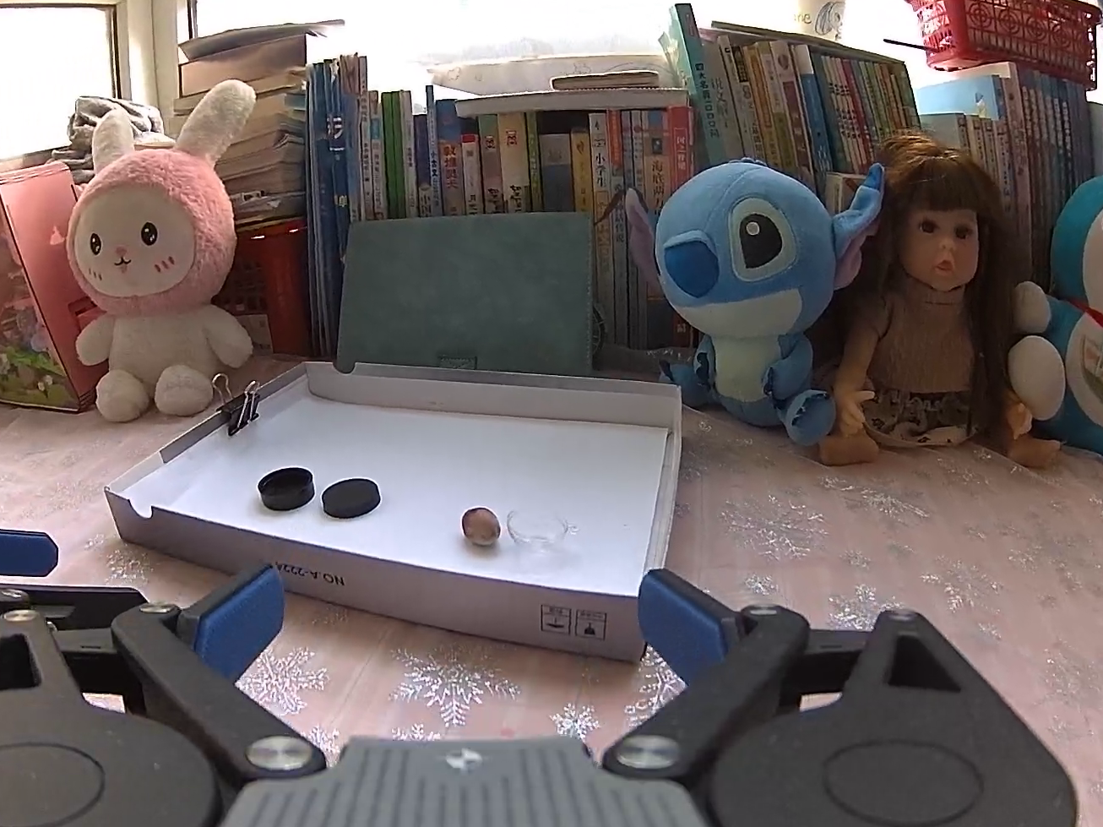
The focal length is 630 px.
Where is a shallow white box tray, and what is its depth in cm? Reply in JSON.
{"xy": [441, 597], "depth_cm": 25.4}
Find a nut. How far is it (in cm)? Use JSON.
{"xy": [480, 525], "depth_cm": 31.1}
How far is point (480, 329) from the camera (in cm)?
50.2
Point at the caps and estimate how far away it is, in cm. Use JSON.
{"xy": [286, 489], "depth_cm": 36.1}
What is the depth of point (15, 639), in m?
0.072
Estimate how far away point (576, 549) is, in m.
0.307
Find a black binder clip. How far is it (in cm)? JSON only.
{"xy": [240, 411], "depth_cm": 42.7}
